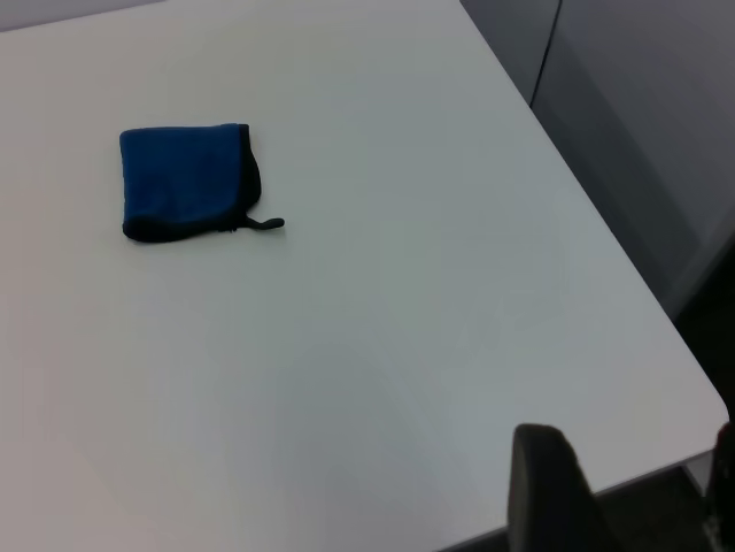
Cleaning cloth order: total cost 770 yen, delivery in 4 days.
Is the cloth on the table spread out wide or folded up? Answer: The cloth looks folded up into a compact, squarish shape.
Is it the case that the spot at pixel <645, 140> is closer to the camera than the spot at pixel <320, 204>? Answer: no
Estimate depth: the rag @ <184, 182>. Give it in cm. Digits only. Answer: 59.1
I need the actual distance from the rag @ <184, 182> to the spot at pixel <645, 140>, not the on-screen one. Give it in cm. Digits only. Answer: 47.1
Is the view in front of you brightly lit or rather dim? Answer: It is rather dim, with soft, muted light.
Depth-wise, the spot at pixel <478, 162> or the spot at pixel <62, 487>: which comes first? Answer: spot at pixel <62, 487>
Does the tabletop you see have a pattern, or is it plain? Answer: Plain, with no pattern
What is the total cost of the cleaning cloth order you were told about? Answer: The total cost is 770 yen.
